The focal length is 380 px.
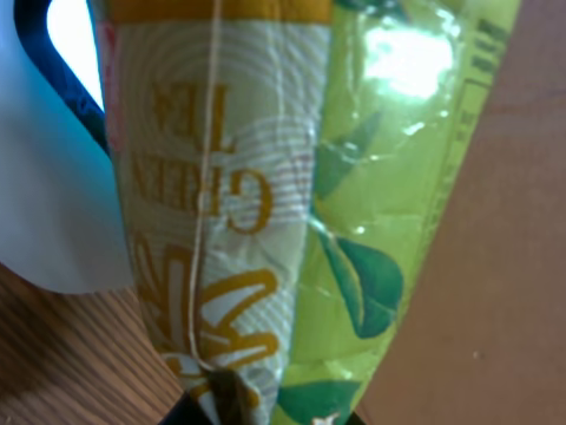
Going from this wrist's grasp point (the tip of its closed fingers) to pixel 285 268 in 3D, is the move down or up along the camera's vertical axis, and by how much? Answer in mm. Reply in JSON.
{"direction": "up", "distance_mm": 26}

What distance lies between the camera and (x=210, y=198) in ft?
0.185

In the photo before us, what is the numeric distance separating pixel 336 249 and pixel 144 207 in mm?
32

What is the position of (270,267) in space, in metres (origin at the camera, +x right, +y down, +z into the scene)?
(-0.002, 0.009, 0.061)

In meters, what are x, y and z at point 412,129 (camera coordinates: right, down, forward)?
(0.021, -0.013, 0.062)

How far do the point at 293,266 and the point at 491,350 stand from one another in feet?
0.915

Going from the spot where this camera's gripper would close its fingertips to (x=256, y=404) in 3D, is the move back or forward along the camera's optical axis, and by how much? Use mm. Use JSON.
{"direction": "back", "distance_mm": 31}

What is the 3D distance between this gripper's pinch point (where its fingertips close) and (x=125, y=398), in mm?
109

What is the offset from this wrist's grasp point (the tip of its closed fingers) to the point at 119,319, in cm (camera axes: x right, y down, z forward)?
(-6.8, 1.3, 7.2)

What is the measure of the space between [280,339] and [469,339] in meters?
0.267

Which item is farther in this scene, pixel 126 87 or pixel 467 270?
pixel 467 270

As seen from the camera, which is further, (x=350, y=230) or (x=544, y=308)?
(x=544, y=308)

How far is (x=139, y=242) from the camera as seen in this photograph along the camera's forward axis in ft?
0.202

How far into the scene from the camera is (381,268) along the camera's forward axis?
6.7 centimetres

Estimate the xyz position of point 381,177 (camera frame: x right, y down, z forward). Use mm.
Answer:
(16, -6, 62)

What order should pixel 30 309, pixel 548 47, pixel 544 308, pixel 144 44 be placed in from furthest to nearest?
1. pixel 544 308
2. pixel 548 47
3. pixel 30 309
4. pixel 144 44

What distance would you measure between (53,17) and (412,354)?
0.328 metres

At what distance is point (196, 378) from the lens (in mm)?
63

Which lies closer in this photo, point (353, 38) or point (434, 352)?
point (353, 38)

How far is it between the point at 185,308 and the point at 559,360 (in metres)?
0.293

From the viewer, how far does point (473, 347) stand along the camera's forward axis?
287mm

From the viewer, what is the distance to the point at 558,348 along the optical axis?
25.5 centimetres

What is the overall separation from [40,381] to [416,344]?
10.43 inches

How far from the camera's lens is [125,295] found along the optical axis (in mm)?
170

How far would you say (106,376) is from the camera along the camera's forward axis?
0.526 ft

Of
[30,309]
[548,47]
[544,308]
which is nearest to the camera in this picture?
[30,309]

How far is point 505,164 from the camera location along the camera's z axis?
0.653 feet
